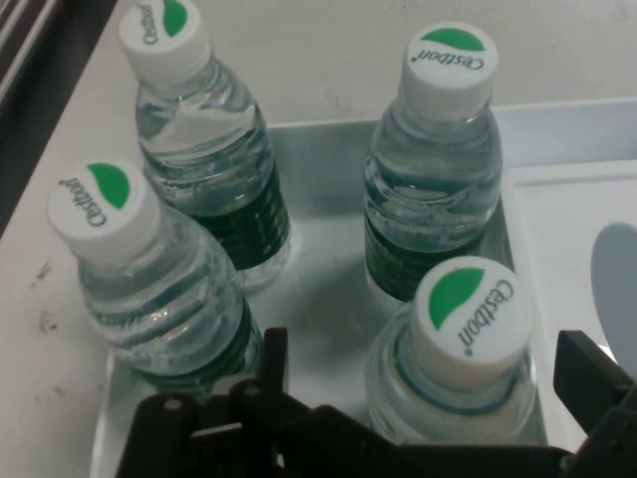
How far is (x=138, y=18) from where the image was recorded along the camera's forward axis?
226 mm

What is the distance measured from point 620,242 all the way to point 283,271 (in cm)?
18.9

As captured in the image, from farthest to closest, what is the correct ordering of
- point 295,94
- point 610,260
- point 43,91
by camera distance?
1. point 43,91
2. point 295,94
3. point 610,260

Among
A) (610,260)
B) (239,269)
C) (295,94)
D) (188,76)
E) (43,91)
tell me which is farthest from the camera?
(43,91)

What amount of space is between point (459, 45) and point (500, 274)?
0.086 m

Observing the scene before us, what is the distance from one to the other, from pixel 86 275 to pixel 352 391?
179 mm

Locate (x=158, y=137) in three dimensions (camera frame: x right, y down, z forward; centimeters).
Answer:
(-6.7, -4.2, 25.4)

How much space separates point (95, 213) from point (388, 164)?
0.115 meters

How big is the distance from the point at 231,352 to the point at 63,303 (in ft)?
0.563

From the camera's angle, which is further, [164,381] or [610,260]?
[610,260]

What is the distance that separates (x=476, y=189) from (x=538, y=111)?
108 millimetres

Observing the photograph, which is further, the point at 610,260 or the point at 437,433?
the point at 610,260

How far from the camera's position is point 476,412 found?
0.176 m

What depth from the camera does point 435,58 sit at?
0.670ft

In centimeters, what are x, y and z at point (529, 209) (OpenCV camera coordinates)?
(10.4, -1.4, 29.9)

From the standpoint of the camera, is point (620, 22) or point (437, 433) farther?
point (620, 22)

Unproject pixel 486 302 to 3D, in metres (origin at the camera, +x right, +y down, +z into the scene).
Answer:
(0.044, 0.017, 0.160)

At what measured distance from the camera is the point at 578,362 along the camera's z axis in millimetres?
156

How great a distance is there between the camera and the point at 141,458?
103mm

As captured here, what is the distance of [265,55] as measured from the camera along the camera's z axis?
1.552 ft

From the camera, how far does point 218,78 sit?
0.246 meters

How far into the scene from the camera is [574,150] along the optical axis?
0.353 metres

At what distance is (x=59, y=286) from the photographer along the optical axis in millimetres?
390
